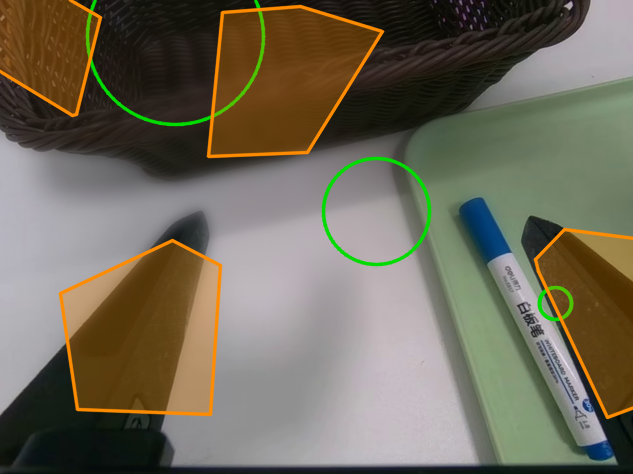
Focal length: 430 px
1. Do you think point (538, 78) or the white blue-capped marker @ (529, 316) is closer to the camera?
The white blue-capped marker @ (529, 316) sits closer.
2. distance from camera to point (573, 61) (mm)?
Maybe 305 millimetres.
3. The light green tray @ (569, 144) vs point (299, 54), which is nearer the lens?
The light green tray @ (569, 144) is closer.
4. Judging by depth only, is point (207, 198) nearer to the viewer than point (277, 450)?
no
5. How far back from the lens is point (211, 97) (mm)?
It's 199 millimetres away.
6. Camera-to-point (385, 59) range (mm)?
199 millimetres.
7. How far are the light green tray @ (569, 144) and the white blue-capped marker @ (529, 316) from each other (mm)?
roughly 131 millimetres
